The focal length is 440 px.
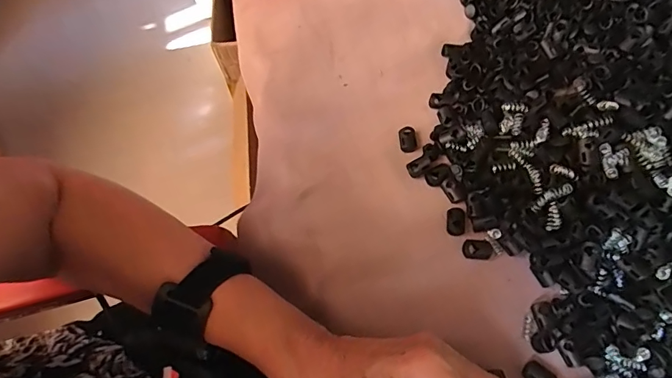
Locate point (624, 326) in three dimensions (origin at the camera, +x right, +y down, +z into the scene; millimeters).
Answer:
(191, 91, 290)

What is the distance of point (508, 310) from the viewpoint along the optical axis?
31.0 cm

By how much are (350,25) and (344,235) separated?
194 millimetres

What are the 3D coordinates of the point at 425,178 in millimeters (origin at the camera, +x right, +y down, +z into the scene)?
(72, -8, 351)

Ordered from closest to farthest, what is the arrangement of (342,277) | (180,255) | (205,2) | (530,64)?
(180,255)
(342,277)
(530,64)
(205,2)

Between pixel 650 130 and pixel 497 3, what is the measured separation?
0.578ft

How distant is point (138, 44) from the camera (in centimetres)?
111.1

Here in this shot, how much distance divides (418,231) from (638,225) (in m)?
0.149

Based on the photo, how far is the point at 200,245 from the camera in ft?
0.972

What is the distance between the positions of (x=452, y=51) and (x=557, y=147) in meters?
0.138

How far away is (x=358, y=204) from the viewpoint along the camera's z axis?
34.3 cm

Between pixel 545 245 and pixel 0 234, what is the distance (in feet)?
1.173

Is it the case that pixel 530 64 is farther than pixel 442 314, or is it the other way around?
pixel 530 64

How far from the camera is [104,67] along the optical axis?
3.726 feet

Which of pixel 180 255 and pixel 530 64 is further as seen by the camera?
pixel 530 64

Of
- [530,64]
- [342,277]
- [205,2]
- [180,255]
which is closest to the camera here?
[180,255]

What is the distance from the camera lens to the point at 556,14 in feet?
1.217

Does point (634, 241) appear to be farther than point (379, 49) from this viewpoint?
No

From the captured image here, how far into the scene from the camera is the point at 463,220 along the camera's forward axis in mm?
330

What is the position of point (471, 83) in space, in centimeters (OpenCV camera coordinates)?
(11.5, -9.0, 37.2)

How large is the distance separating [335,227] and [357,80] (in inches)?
5.46

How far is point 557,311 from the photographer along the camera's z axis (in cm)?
30.6

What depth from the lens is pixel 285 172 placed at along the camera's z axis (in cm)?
36.8
